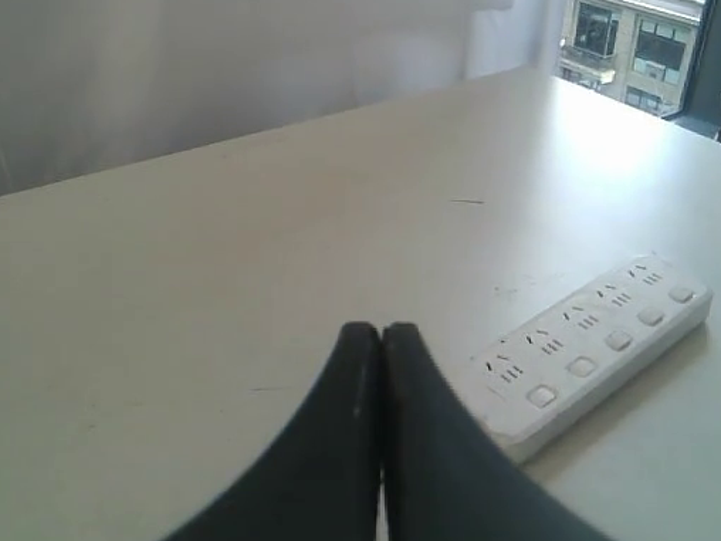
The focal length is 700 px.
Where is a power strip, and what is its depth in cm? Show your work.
Pixel: (569, 357)
Opposite edges: (556, 305), (618, 387)
Apparent span = sqrt((618 - 556)^2 + (387 - 305)^2) = 103 px
Real span: about 6.9 cm
Distance from the camera = focal length * real span / apparent span = 700 * 6.9 / 103 = 46.9 cm
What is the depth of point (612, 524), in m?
0.391
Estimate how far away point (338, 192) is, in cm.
74.4
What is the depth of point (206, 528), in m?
0.063
